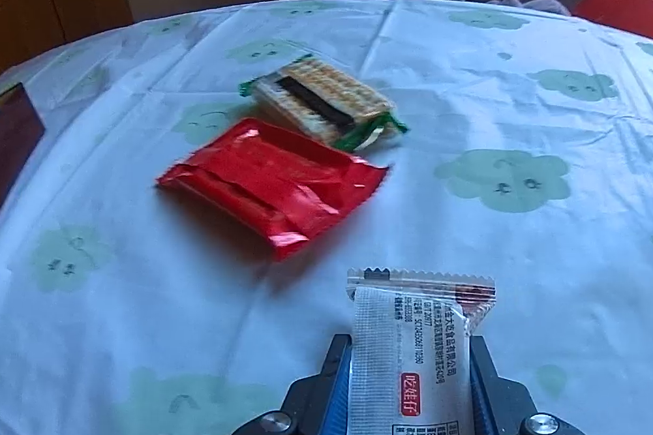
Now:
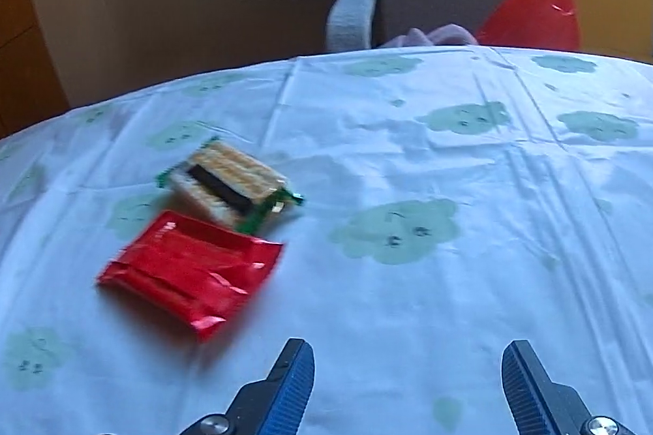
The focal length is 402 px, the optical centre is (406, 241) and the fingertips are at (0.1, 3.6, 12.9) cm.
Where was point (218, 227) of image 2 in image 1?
[311, 139]
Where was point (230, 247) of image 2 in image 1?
[323, 162]
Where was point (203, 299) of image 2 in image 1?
[287, 212]
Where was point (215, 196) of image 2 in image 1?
[309, 108]
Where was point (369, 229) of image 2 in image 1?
[477, 171]
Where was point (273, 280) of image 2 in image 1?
[371, 205]
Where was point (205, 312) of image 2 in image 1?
[287, 227]
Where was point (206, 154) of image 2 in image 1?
[299, 68]
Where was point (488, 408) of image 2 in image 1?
[593, 382]
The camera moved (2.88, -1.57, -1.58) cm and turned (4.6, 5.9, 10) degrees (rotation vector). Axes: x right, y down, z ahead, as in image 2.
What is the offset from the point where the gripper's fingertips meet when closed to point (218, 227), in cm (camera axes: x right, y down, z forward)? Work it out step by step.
Same point in image 1: (311, 139)
Lens distortion: too large to triangulate
Estimated depth ~ 19.2 cm
Right of the camera ~ -9.8 cm
Down from the camera ~ -0.7 cm
From the fingertips = (right, down, depth) - fingertips = (-9.8, -0.7, 19.2) - (0.1, 3.6, 12.9) = (-9.9, -4.3, 6.3) cm
Would the fingertips close on that exact spot? no
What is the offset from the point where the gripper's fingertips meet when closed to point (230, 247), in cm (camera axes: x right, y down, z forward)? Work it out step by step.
Same point in image 1: (323, 162)
Lens distortion: too large to triangulate
Estimated depth ~ 18.7 cm
Right of the camera ~ -8.8 cm
Down from the camera ~ 0.3 cm
From the fingertips = (right, down, depth) - fingertips = (-8.8, 0.3, 18.7) - (0.1, 3.6, 12.9) = (-8.9, -3.3, 5.8) cm
Would the fingertips close on that exact spot? no
